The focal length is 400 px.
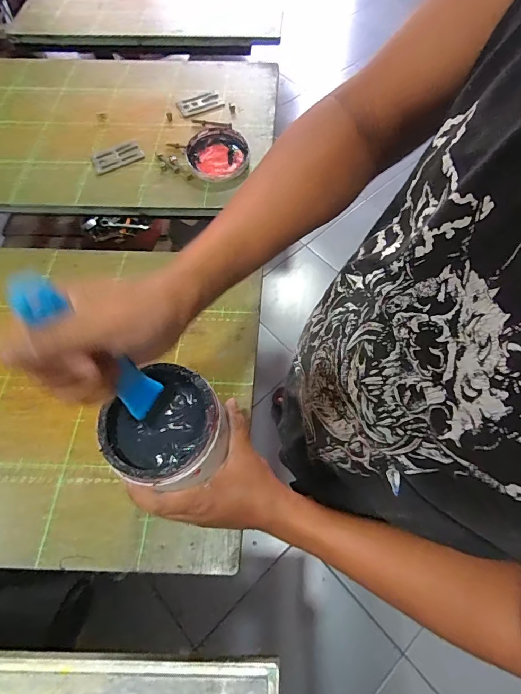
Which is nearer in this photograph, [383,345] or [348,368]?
[383,345]

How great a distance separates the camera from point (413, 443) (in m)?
0.272

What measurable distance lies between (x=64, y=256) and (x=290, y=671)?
117.1 centimetres

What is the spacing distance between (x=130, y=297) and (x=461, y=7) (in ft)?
0.900

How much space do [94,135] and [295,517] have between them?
715mm

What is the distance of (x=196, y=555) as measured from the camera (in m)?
0.424

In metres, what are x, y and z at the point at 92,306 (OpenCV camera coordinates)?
(-0.093, -0.024, 0.235)

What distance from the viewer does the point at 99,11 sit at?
0.883m

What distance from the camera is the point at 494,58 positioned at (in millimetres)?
195

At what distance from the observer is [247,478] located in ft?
1.285

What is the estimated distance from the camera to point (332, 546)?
0.369m

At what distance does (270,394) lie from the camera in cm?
146.2

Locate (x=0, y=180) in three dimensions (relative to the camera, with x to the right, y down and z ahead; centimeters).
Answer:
(-41.7, -27.4, 67.7)

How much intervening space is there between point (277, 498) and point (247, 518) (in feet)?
0.109

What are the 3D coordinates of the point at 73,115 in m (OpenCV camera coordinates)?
(-0.333, -0.422, 0.735)

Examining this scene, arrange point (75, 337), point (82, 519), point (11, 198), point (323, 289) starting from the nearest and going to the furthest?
point (75, 337) → point (82, 519) → point (11, 198) → point (323, 289)

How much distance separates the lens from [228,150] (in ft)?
2.155

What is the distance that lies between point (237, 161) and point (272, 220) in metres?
0.406

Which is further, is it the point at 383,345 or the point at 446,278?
the point at 383,345

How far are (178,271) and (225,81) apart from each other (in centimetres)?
66.9

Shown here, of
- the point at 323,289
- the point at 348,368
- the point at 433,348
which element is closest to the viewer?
the point at 433,348

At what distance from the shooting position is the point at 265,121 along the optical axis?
0.702m

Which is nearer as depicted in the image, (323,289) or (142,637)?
(142,637)
